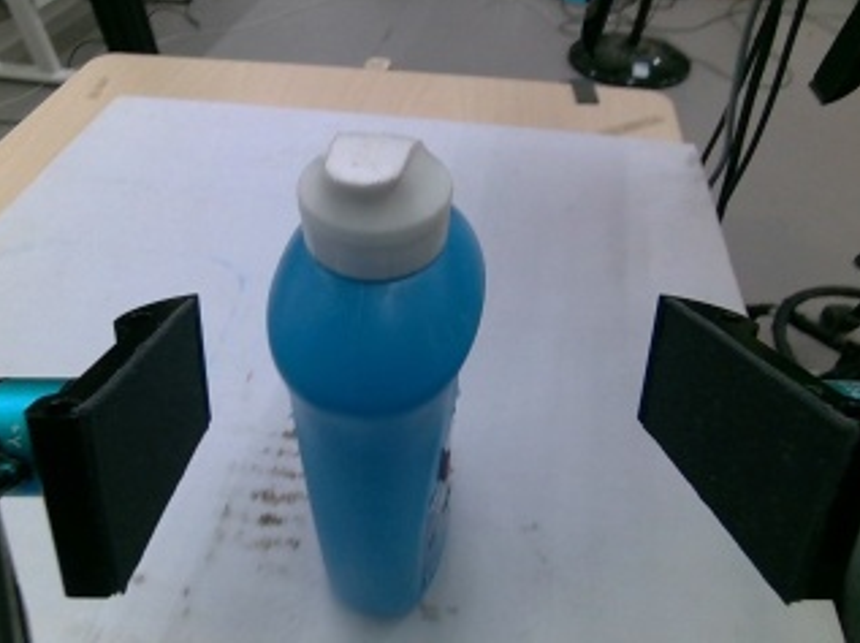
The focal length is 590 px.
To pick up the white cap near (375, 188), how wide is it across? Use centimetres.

Something like 3 centimetres.

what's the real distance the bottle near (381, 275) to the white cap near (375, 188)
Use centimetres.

2 centimetres or so.

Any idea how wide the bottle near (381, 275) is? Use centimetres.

Best guess: 4 centimetres.

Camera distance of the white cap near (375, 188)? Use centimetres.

Roughly 11 centimetres from the viewpoint.

